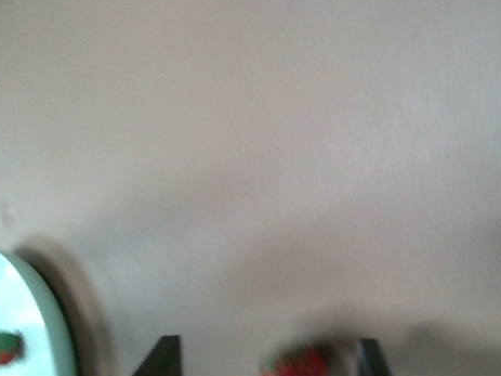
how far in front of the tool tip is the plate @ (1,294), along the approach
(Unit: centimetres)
23.2

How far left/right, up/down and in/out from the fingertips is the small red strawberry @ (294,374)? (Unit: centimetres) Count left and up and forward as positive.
(-0.9, -2.1, 2.4)

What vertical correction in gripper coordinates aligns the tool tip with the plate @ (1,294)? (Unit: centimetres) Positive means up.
-5.4

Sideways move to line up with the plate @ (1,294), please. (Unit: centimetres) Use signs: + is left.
27.3

